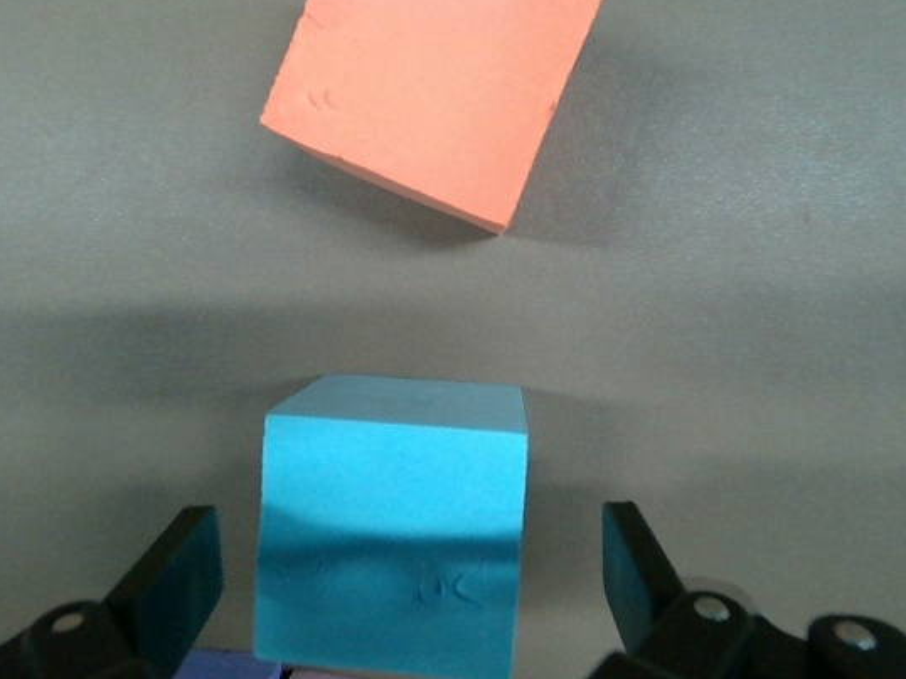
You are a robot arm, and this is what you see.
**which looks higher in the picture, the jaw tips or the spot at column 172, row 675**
the jaw tips

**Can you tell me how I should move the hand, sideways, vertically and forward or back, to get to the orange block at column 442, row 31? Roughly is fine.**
right: 1 cm, up: 12 cm, back: 1 cm

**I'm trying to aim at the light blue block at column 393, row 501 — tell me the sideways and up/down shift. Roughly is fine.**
left: 0 cm, up: 1 cm

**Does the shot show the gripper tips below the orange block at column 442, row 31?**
yes

